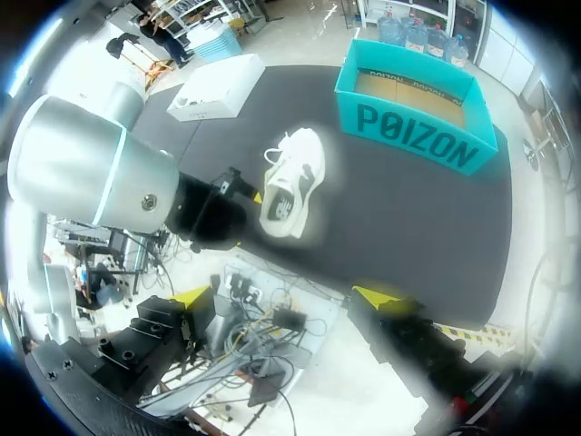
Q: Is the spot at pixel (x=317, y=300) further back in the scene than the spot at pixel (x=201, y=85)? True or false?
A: true
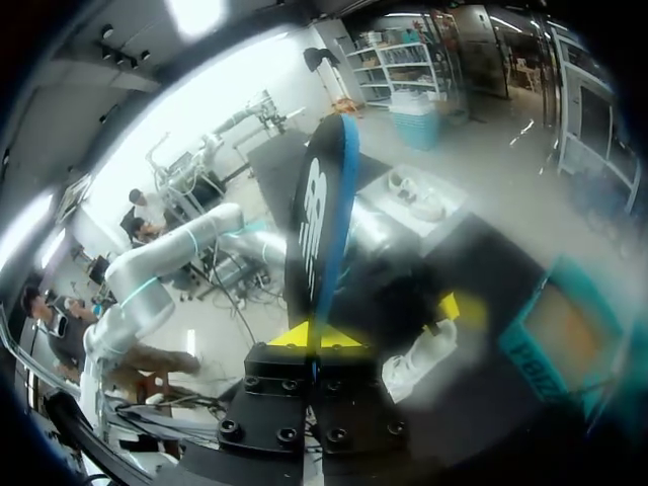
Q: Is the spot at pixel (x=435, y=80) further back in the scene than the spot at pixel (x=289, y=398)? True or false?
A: true
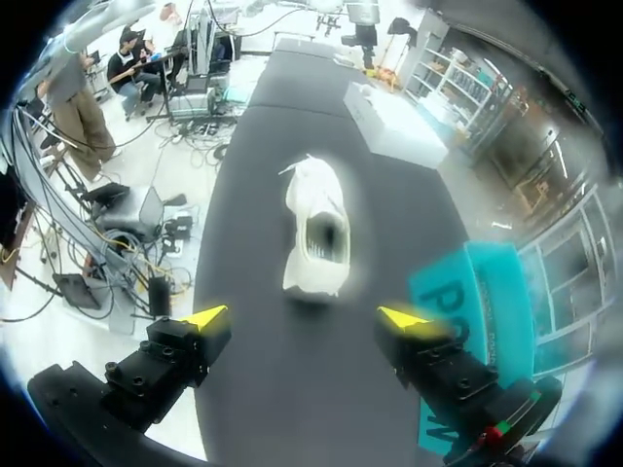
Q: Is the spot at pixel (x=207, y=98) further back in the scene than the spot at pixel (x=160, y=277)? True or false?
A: true
